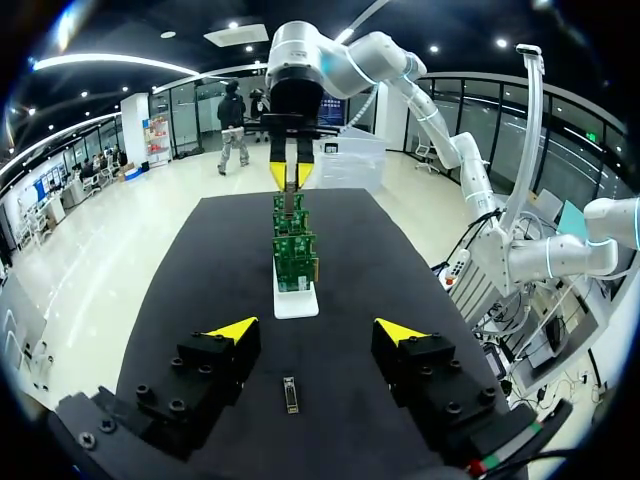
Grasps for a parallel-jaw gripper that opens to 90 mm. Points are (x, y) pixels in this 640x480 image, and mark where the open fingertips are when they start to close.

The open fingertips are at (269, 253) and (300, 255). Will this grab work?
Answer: No

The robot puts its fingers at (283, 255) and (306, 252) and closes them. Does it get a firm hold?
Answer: No

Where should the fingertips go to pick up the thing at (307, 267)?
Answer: [[269, 257], [319, 249]]

